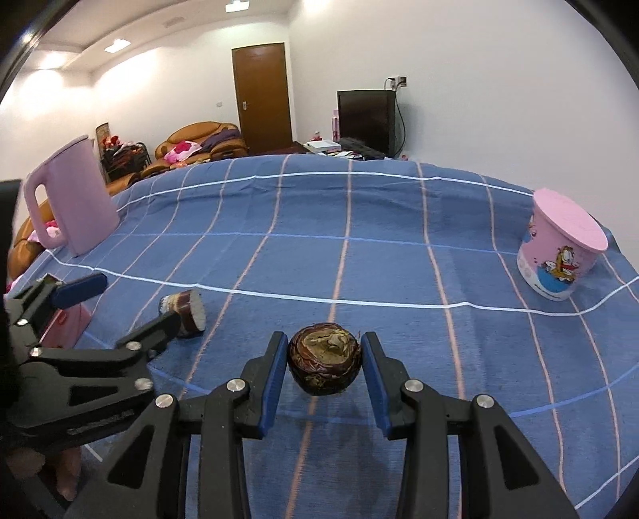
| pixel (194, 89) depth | 106.1 inches |
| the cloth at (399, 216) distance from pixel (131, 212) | 19.2 inches |
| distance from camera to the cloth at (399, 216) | 10.4 inches |
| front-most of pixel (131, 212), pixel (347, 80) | Pixel (131, 212) |
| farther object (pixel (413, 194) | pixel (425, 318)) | Pixel (413, 194) |
